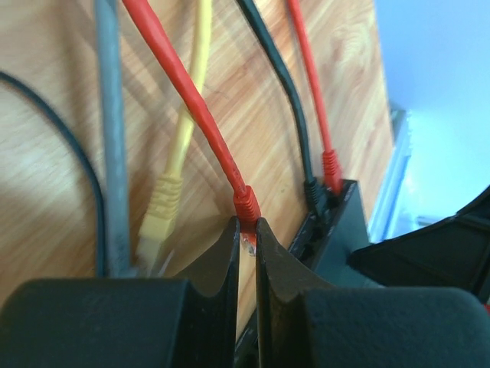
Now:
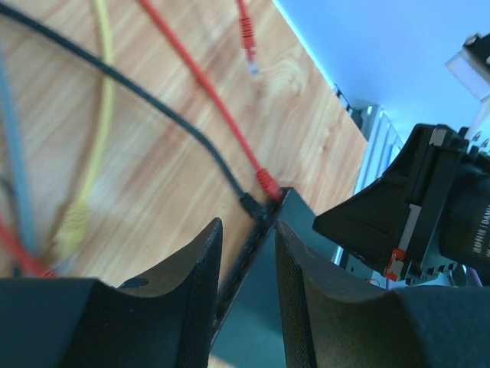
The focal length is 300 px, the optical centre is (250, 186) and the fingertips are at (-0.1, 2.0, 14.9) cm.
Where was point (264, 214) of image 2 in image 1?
[326, 208]
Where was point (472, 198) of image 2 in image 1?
out of view
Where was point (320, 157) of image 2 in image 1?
[364, 152]
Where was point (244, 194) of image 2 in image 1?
[313, 178]
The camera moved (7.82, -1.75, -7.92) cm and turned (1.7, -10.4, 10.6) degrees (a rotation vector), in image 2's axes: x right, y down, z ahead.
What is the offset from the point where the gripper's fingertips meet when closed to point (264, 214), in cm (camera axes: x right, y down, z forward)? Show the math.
In image 1: (326, 208)
Lens distortion: small
With the camera's turn undone = (326, 208) rotated by (-1.7, 10.4, -10.6) degrees = (391, 198)
Disparity in x = 391 − 264 = 127 px
Pixels from centre = 391 − 250 = 141 px
Depth = (focal length × move right − pixels from centre × move ahead) ÷ disparity = (300 × 7.82 − 141 × (-7.92)) ÷ 127 = (2346 − (-1116.72)) ÷ 127 = 3462.72 ÷ 127 = 27.3 cm
Right of the camera = (x − centre x) × depth ÷ focal length = (264 − 250) × 27.3 ÷ 300 = 1.3 cm
Down from the camera = (y − centre y) × depth ÷ focal length = (214 − 186) × 27.3 ÷ 300 = 2.5 cm
Offset = (right, down, depth) − fingertips = (1.3, 2.5, 27.3) − (-0.1, 2.0, 14.9) = (1.4, 0.5, 12.4) cm
If I closed now, would that point be between the fingertips? no
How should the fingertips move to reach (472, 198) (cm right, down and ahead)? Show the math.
In image 1: out of view, so can't triangulate
Depth by eye ≈ 16.6 cm
Right of the camera ≈ 12.5 cm
Down from the camera ≈ 0.7 cm
Offset = (right, down, depth) − fingertips = (12.5, 0.7, 16.6) − (-0.1, 2.0, 14.9) = (12.6, -1.3, 1.7) cm
If I closed now, would that point be between the fingertips? no
